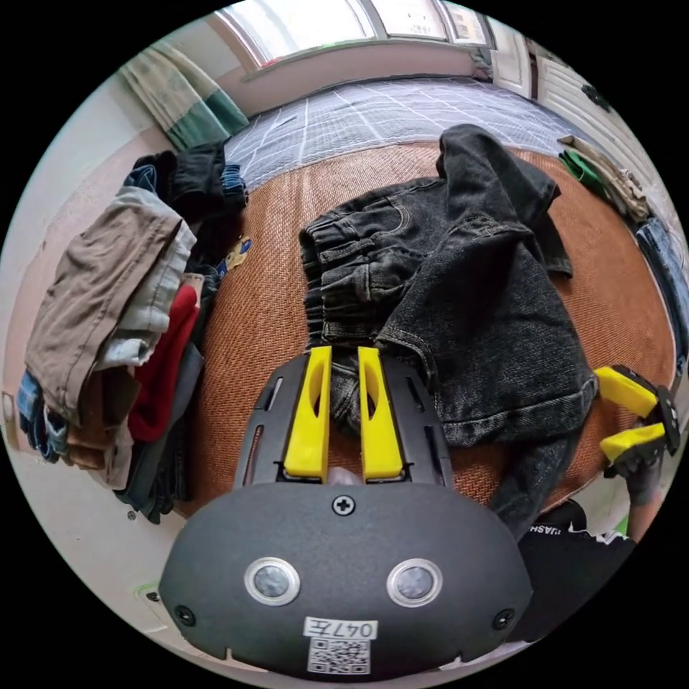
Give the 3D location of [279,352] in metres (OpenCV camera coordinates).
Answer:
(-0.172, 0.007, 0.498)

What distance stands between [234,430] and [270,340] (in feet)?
0.87

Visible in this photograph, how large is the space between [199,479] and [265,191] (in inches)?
47.34

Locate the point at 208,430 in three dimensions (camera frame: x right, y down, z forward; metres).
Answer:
(-0.412, 0.241, 0.490)

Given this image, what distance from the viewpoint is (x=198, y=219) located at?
0.50 meters

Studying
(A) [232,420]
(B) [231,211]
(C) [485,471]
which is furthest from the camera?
(B) [231,211]

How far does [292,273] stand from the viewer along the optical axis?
562 mm

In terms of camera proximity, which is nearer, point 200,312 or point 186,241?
point 186,241

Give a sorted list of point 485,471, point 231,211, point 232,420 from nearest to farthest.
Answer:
point 485,471 → point 232,420 → point 231,211

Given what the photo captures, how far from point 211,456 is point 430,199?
1.02 meters

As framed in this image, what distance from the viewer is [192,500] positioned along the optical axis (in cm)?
46.5

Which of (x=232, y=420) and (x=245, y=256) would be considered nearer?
(x=232, y=420)

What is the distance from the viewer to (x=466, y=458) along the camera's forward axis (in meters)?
0.32

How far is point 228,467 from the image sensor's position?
45.1cm

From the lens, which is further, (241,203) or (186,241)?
(241,203)

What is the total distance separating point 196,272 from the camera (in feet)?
1.81

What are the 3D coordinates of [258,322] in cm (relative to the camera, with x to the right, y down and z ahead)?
(-25.0, -7.7, 53.4)

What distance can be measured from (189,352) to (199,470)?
1.257ft

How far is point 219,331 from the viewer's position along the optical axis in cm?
57.9

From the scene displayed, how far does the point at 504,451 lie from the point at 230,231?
119.8cm

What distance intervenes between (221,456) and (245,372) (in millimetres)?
261

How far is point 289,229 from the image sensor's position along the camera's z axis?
2.037ft

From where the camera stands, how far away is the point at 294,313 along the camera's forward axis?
52.1 cm
